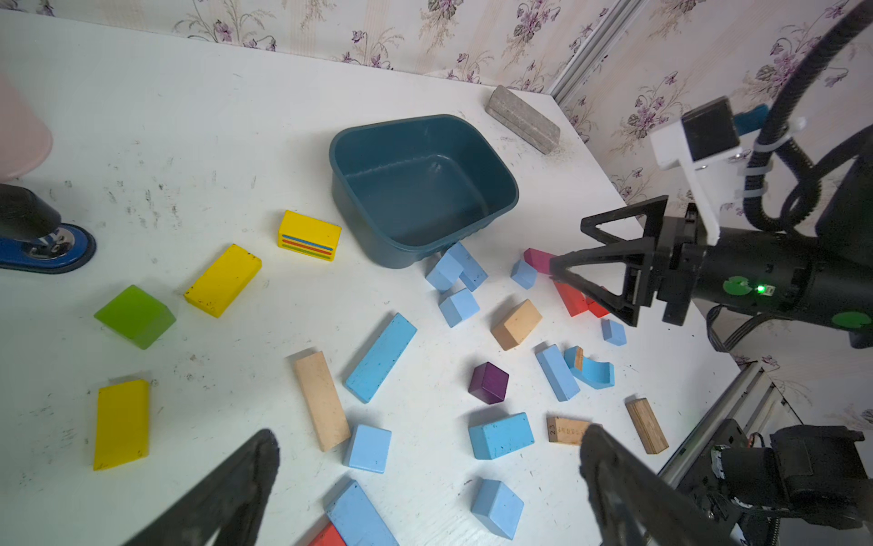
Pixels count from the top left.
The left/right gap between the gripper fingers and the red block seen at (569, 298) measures 0.21 metres to the right.
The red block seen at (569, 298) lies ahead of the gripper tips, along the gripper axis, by 0.33 metres.
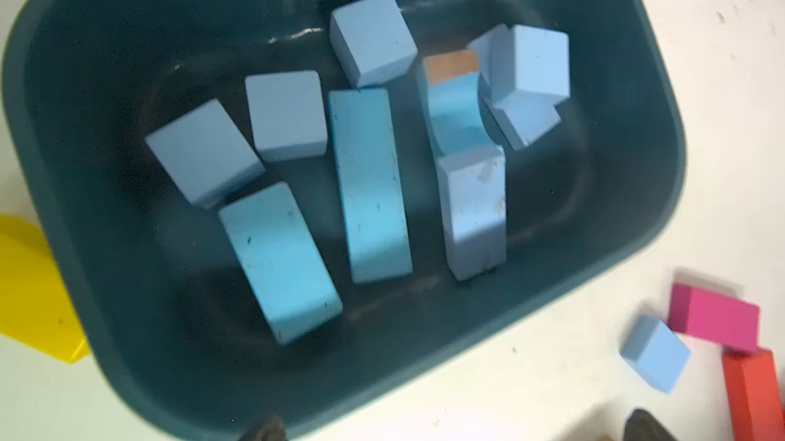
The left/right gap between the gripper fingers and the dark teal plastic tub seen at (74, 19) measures 0.13 metres to the left.
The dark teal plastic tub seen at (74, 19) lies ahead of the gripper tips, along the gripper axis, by 0.09 metres.
